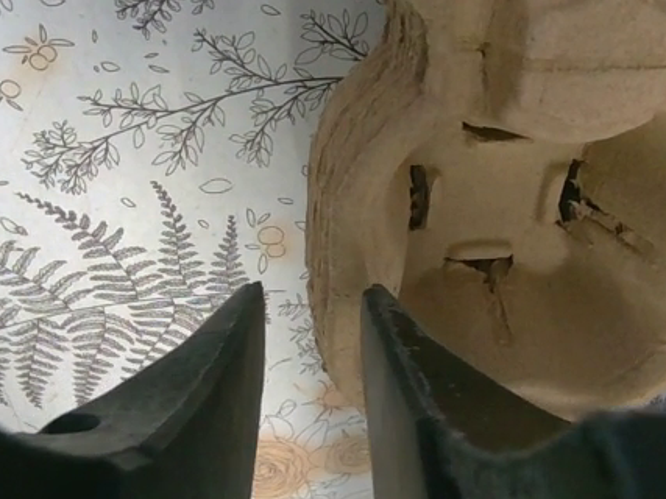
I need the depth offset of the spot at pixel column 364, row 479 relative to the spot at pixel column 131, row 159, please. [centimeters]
~10.3 cm.

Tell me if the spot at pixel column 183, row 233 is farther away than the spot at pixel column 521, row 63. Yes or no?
Yes.

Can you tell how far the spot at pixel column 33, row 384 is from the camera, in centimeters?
~26.0 cm.

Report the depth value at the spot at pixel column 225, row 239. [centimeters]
~23.4 cm.

